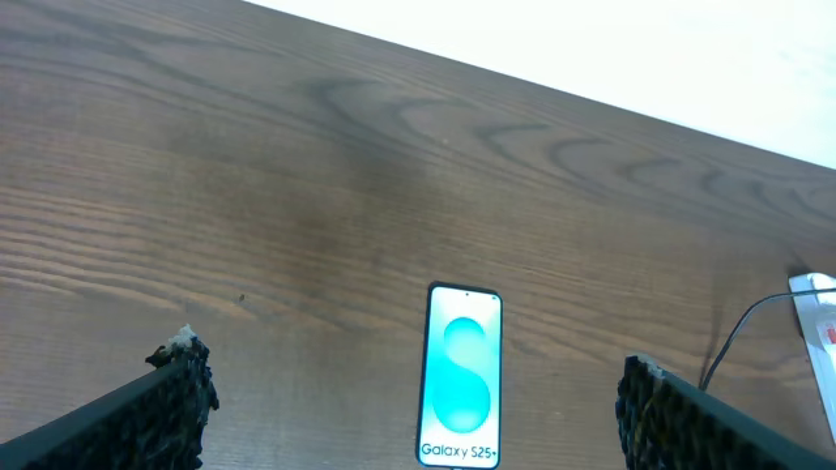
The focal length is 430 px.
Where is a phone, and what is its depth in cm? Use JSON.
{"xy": [457, 443], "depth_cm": 37.3}
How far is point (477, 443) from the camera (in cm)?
37.8
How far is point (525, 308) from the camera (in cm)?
44.1
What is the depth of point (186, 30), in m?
0.45
